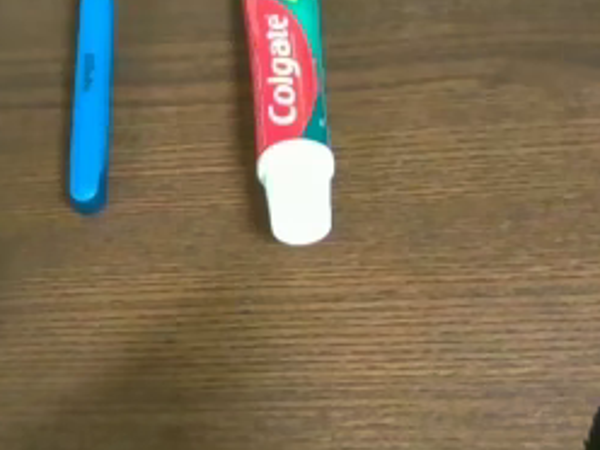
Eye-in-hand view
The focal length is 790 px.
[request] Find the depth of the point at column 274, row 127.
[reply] 8.9 inches
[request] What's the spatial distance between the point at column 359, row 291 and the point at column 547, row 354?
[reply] 1.9 inches
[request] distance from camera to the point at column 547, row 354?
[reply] 8.4 inches
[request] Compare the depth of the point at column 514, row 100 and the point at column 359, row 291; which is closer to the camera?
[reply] The point at column 359, row 291
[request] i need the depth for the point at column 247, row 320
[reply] 8.5 inches
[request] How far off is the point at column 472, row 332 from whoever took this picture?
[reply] 8.5 inches
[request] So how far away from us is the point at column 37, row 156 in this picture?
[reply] 9.6 inches
